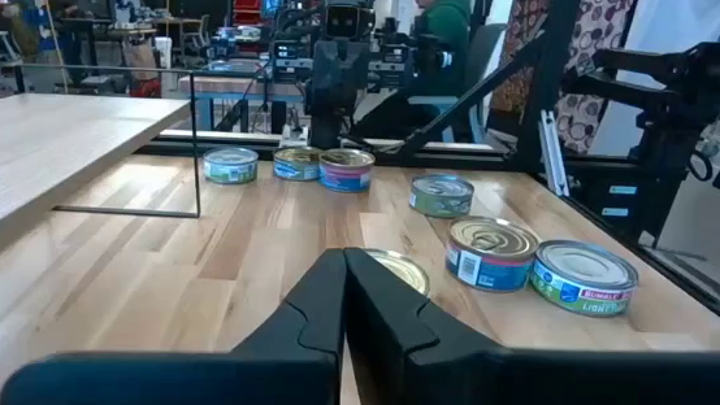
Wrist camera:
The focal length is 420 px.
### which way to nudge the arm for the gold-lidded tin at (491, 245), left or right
right

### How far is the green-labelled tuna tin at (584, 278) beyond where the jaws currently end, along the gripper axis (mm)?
231 mm

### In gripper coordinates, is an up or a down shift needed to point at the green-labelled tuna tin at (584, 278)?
down

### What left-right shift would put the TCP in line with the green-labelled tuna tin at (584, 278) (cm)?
right by 23.7 cm

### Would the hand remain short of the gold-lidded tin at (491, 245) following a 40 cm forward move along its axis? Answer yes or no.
no

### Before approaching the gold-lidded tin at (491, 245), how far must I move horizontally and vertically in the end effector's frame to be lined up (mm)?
right by 167 mm; down by 129 mm

